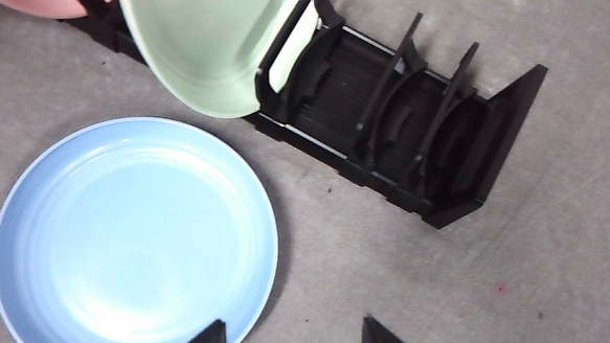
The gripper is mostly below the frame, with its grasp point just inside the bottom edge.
How far am I from the blue plate at pixel x=133, y=248, measured at the fingertips? Give it in cm. Leave out the unit. 26.9
For a straight-on approach to the rack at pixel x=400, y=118, what lateral and vertical repositioning does the gripper need first? Give it in cm. Leave out the unit. Positive means left and down. [-8.9, -1.0]
Looking at the image, is the green plate at pixel x=212, y=35 situated on the gripper's left or right? left
Distance from the jaw tips to the green plate at pixel x=212, y=35 along the approach axis? Give it in cm. Leave out the unit. 26.5
